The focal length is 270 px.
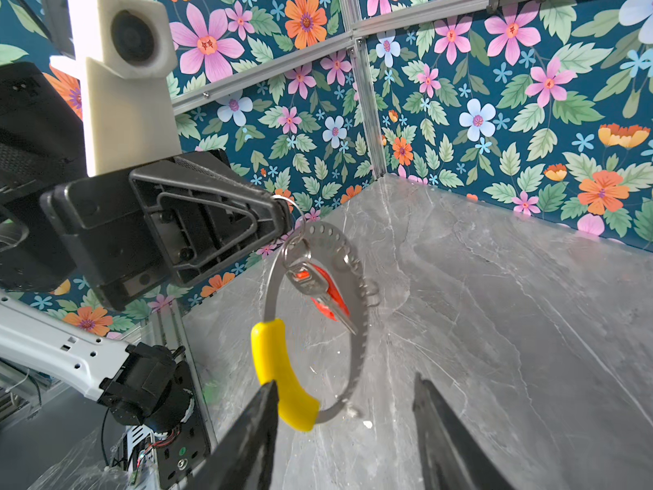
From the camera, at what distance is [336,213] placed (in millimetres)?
827

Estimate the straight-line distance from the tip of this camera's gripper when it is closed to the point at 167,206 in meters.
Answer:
0.122

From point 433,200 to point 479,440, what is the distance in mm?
532

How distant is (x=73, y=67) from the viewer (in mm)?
138

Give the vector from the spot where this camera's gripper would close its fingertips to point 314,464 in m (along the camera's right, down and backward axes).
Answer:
(-0.020, 0.229, -0.286)

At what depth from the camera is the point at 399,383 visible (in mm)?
419

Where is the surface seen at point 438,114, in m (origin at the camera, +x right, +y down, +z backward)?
(0.288, -0.311, -0.673)

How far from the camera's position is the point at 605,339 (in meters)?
0.369

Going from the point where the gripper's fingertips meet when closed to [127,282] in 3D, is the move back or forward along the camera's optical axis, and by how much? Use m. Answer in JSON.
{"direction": "forward", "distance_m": 0.060}

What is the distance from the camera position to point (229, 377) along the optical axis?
52.6 cm

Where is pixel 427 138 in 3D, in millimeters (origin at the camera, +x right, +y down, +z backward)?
(284, -278, -737)

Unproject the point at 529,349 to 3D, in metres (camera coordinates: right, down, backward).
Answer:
(0.302, 0.146, -0.393)

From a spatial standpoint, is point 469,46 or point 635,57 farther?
point 469,46

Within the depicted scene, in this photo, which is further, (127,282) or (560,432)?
(560,432)

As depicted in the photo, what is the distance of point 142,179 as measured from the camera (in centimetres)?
13.8

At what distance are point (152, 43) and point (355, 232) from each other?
0.618 m

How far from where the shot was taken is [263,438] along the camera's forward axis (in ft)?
0.267

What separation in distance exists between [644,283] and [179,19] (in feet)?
3.116

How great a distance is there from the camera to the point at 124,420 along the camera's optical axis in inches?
16.22

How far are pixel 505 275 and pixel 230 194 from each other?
1.747 feet

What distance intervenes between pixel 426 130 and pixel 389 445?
0.679 m

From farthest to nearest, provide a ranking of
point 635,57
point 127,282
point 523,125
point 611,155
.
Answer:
1. point 523,125
2. point 611,155
3. point 635,57
4. point 127,282

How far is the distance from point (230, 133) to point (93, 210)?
0.620 m

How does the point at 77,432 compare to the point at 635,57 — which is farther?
the point at 77,432

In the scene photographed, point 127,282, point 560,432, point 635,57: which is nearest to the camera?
point 127,282

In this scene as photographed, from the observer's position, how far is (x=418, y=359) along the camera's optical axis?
1.429 ft

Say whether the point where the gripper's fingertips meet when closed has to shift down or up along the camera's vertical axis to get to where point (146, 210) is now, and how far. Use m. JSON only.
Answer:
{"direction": "up", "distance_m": 0.064}
